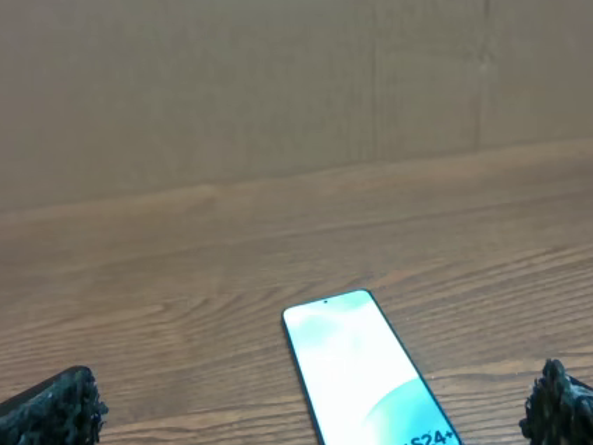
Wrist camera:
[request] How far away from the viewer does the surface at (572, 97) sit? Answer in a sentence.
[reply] Measured from the camera, the surface at (572, 97) is 59.8 centimetres away.
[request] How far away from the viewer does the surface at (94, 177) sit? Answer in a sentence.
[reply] Measured from the camera, the surface at (94, 177) is 58.3 centimetres away.
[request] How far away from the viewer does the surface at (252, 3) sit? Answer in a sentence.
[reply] Measured from the camera, the surface at (252, 3) is 51.5 centimetres away.
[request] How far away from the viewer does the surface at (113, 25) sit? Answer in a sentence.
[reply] Measured from the camera, the surface at (113, 25) is 51.1 centimetres away.
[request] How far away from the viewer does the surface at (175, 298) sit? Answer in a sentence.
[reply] Measured from the camera, the surface at (175, 298) is 40.3 centimetres away.
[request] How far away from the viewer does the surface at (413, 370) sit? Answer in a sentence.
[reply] Measured from the camera, the surface at (413, 370) is 29.1 centimetres away.
